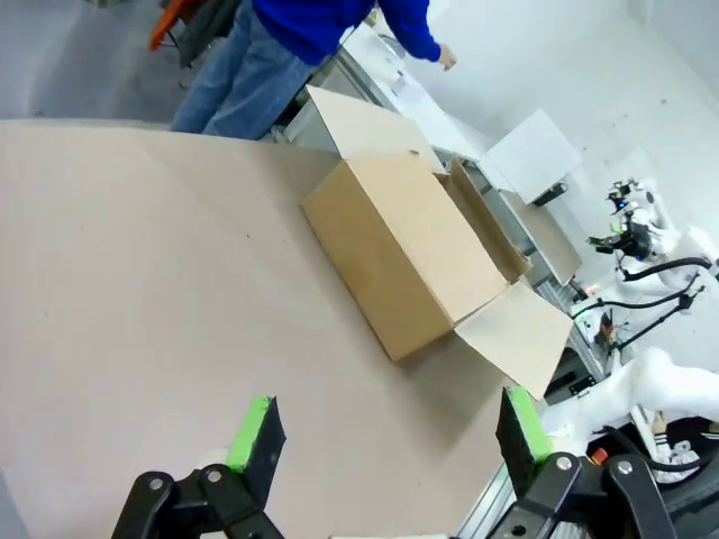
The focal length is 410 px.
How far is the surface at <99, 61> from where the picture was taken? 63.7 in
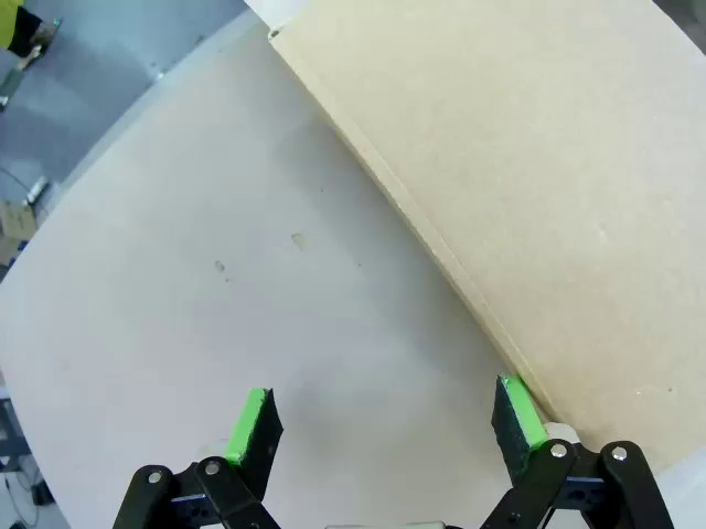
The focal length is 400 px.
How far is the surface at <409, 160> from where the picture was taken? 5.4 in
